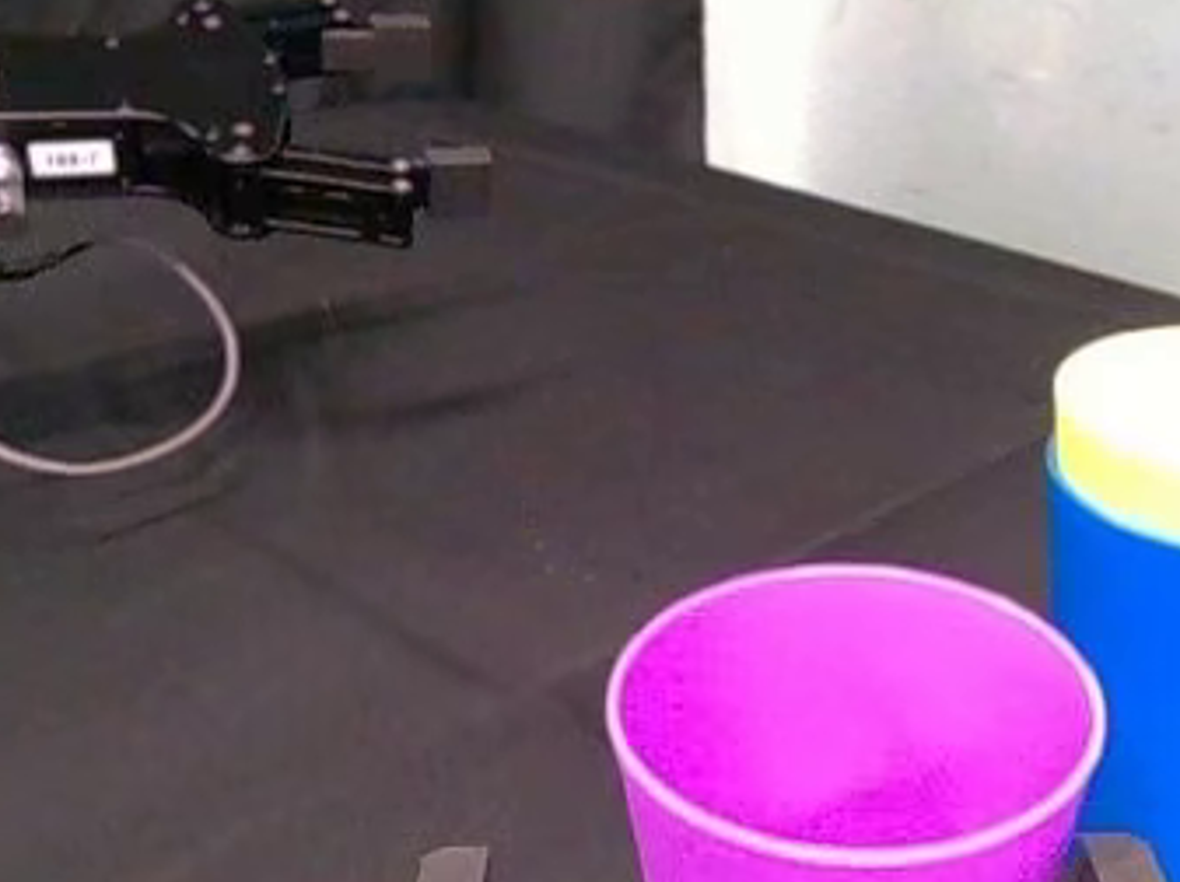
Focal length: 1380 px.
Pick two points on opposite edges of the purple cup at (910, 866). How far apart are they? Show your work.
True size ≈ 5.1 cm
Opposite edges: (642, 866), (1059, 866)
Size in pixels = 1059 - 642 = 417 px
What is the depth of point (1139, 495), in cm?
20.6
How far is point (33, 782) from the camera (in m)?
0.29
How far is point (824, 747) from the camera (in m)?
0.22
